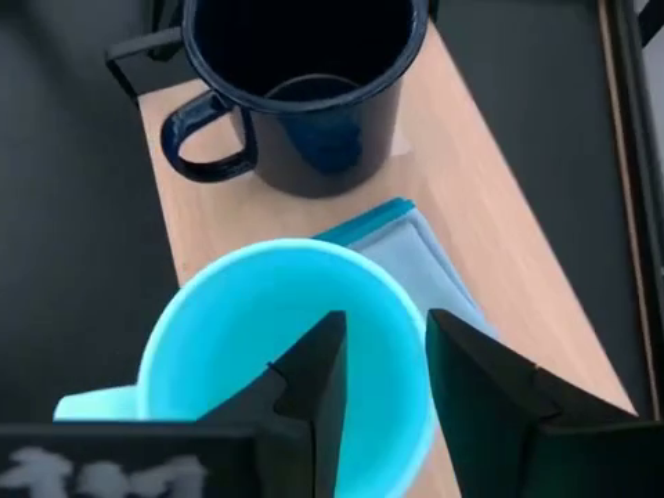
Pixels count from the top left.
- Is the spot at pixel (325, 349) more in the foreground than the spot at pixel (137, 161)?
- Yes
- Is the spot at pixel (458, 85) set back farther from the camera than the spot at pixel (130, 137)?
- No
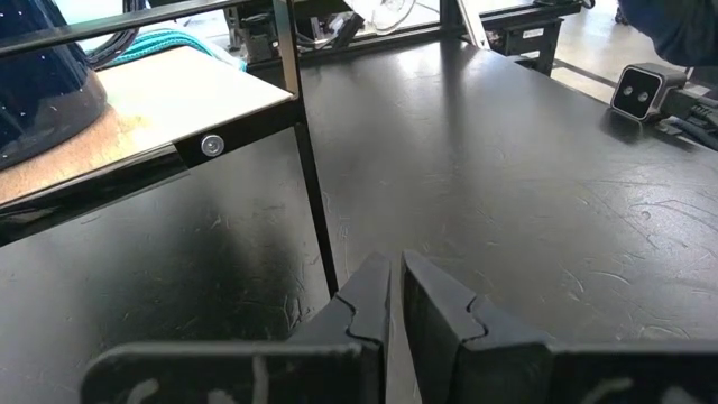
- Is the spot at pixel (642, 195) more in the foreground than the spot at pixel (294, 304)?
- No
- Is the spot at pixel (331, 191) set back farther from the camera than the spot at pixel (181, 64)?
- Yes
